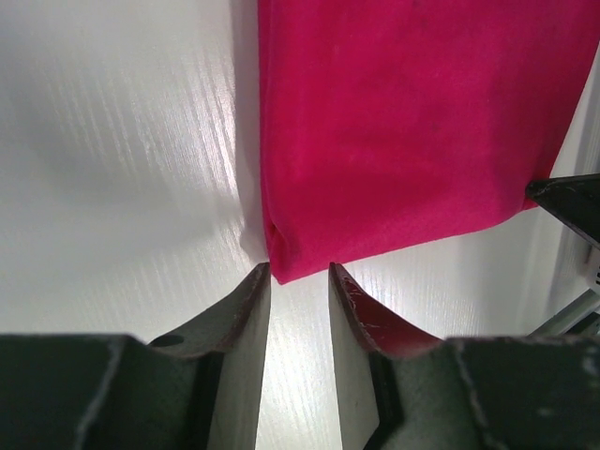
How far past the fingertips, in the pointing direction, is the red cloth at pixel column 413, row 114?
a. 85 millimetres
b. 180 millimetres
a.
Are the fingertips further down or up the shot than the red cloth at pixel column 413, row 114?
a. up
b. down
b.
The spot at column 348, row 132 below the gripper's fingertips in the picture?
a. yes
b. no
b.
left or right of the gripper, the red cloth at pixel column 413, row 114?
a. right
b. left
a.
